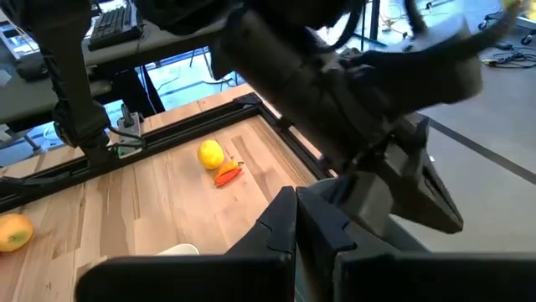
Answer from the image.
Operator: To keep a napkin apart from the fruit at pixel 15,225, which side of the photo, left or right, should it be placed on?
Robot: right
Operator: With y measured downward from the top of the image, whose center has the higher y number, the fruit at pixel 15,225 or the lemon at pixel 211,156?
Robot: the fruit
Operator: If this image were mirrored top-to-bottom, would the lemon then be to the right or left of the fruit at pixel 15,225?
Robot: right
